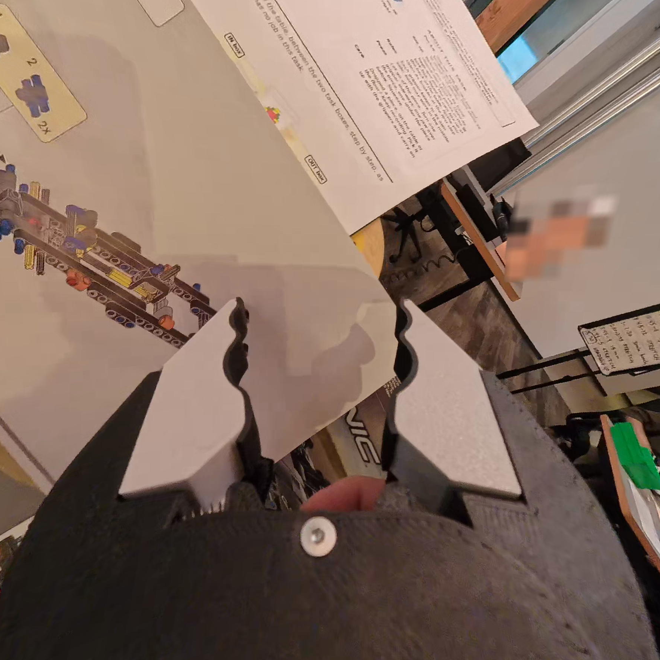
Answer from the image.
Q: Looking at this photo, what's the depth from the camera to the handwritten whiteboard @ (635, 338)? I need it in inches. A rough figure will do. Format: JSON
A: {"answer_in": 48}
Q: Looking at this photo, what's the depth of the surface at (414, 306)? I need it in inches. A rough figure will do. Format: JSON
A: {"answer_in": 5}
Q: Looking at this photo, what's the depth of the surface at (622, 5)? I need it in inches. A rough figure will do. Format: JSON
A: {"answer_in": 91}
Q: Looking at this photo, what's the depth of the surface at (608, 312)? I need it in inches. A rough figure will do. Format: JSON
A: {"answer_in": 139}
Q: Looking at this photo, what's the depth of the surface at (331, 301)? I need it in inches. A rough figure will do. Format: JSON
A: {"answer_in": 6}
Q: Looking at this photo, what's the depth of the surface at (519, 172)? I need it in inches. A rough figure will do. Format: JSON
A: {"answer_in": 134}
